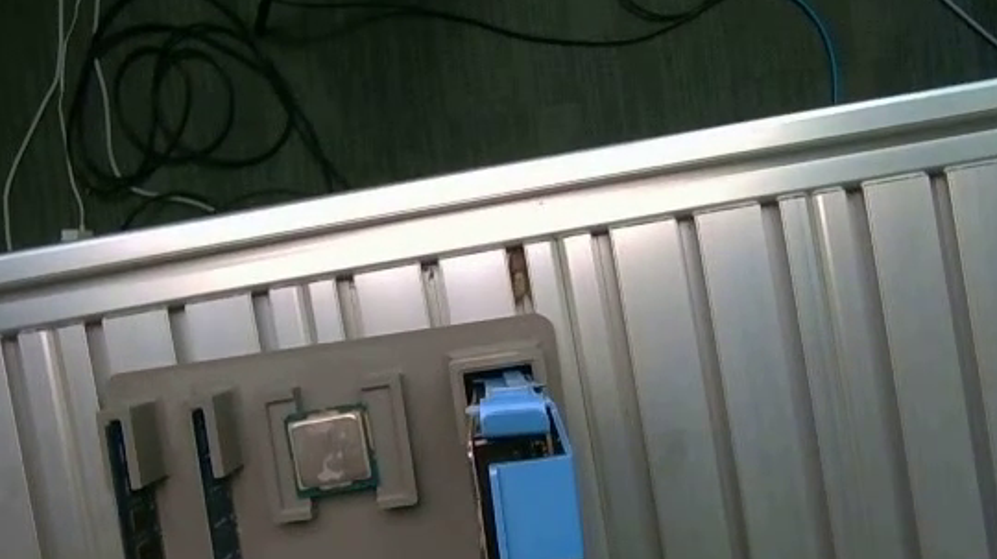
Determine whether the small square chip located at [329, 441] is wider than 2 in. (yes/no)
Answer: no
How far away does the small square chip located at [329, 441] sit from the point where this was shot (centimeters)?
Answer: 31.8 cm
